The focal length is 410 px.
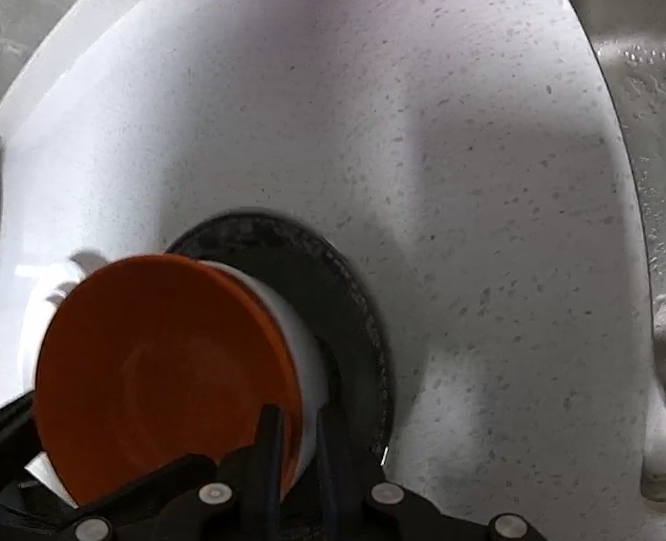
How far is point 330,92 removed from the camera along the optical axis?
208 mm

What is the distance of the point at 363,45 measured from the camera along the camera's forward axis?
0.662ft

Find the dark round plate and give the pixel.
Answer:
(355, 306)

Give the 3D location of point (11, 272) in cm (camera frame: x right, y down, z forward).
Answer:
(-45.7, -1.0, 44.7)

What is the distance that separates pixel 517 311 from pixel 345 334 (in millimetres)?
74

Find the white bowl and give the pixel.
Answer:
[295, 332]

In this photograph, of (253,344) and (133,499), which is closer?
(133,499)

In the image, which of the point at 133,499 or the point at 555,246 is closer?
the point at 133,499

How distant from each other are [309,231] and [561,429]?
5.54 inches

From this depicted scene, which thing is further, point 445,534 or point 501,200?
point 501,200

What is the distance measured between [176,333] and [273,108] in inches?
5.58

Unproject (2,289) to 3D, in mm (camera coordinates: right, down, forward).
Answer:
(-503, 15, 468)

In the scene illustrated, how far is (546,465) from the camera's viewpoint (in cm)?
13.3

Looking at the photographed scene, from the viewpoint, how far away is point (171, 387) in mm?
175

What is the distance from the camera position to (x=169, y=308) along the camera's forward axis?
0.164 m

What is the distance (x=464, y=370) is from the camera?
157mm

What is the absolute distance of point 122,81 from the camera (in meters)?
0.334

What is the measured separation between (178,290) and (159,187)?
14.8 cm

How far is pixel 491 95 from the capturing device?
165mm
